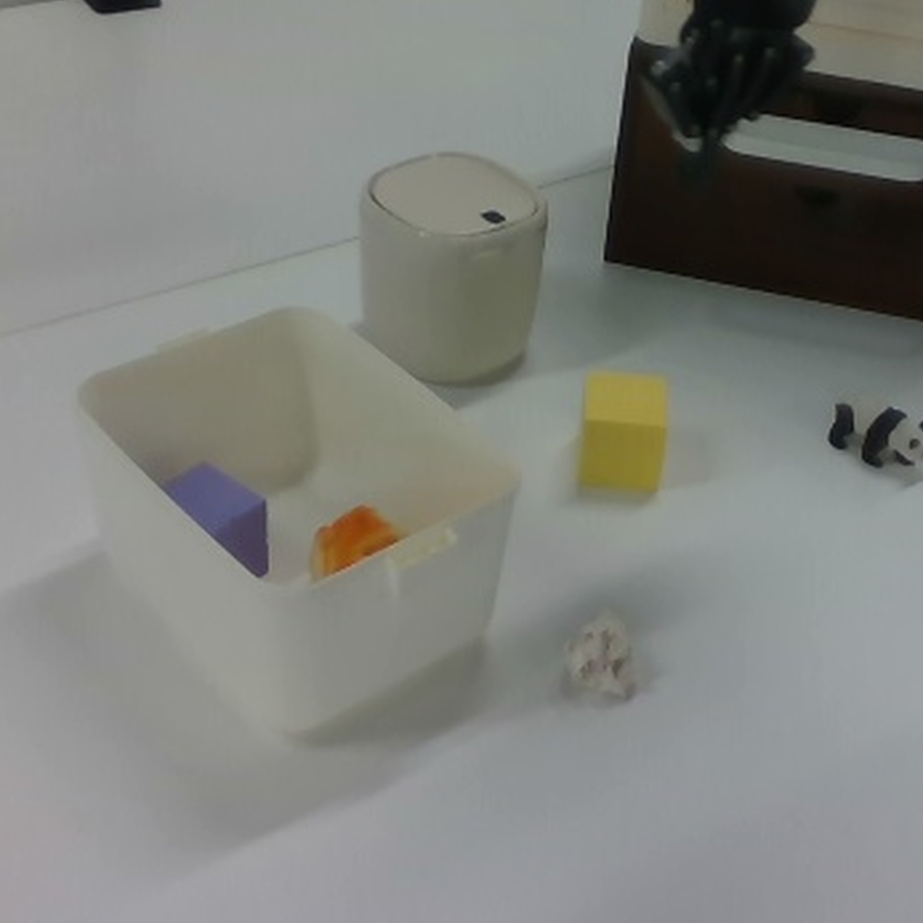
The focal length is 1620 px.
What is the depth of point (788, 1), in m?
0.912
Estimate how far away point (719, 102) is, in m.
0.971
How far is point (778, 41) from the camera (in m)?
0.976
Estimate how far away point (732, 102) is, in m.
0.990
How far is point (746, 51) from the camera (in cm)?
94.9
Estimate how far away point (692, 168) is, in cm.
101.3
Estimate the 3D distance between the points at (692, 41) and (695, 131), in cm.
6.9
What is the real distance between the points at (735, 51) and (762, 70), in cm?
3.5
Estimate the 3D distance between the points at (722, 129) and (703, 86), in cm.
3.5
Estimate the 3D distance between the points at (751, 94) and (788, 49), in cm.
4.2
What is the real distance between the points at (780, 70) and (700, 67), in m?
0.074
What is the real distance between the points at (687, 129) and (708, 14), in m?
0.077
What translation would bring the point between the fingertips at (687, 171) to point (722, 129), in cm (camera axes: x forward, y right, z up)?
-2.8, 1.9, 2.4
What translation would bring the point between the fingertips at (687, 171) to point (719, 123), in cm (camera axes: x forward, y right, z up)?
-2.8, 1.8, 2.7
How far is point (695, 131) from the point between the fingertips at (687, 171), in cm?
4.4
